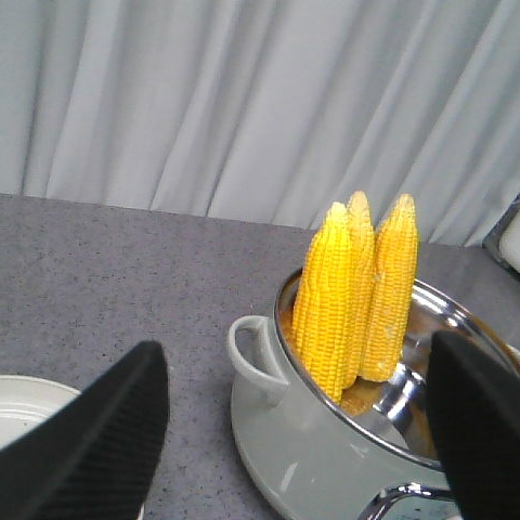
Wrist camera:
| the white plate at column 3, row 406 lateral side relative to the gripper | left |
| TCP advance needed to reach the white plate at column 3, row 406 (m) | 0.240 |
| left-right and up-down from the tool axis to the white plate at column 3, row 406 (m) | 0.219 to the left / 0.200 down |
